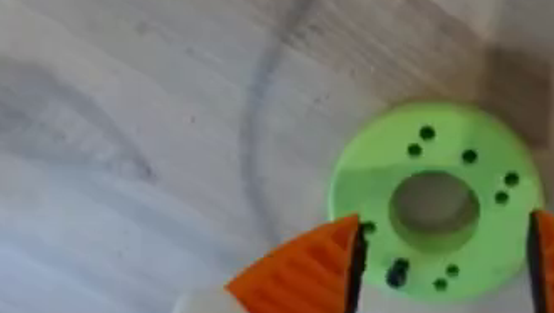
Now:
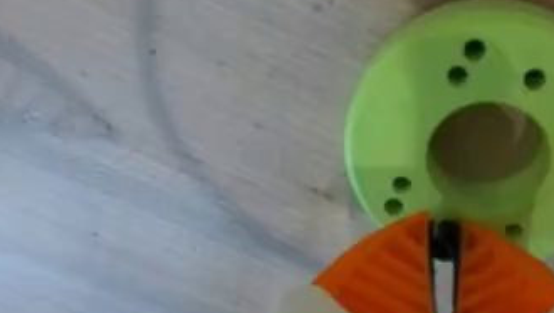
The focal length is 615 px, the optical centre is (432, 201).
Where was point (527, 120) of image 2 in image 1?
[466, 189]
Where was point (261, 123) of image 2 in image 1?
[265, 179]
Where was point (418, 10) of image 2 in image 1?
[389, 107]
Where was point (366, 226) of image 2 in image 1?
hidden
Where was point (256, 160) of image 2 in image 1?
[257, 207]
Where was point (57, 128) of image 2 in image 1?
[110, 169]
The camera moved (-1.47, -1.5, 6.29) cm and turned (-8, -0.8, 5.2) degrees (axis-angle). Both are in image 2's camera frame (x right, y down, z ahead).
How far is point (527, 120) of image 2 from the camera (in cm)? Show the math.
Same point in image 1: (466, 189)
Lens distortion: small
Without the rotation = (466, 189) rotated by (8, 0.8, -5.2) degrees = (470, 99)
Shift in x = 470 − 527 = -57 px
Pixels from centre = 470 − 432 = 38 px
Depth = (focal length × move right − pixels from centre × move ahead) / shift = (615 × (-1.47) − 38 × 6.29) / (-57) = (-904.05 − 239.02) / (-57) = -1143.07 / (-57) = 20.1 cm
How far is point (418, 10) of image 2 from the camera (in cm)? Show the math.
Same point in image 1: (389, 107)
Lens distortion: small
Without the rotation = (389, 107) rotated by (8, 0.8, -5.2) degrees = (384, 21)
Shift in x = 384 − 418 = -34 px
Pixels from centre = 384 − 432 = -48 px
Depth = (focal length × move right − pixels from centre × move ahead) / shift = (615 × (-1.47) − (-48) × 6.29) / (-34) = (-904.05 − (-301.92)) / (-34) = -602.13 / (-34) = 17.7 cm
